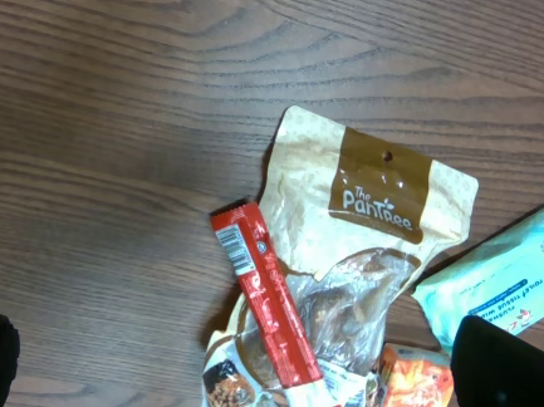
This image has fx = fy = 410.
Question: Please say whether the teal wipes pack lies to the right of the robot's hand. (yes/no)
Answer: yes

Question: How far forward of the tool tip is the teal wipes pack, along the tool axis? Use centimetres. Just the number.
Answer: 17

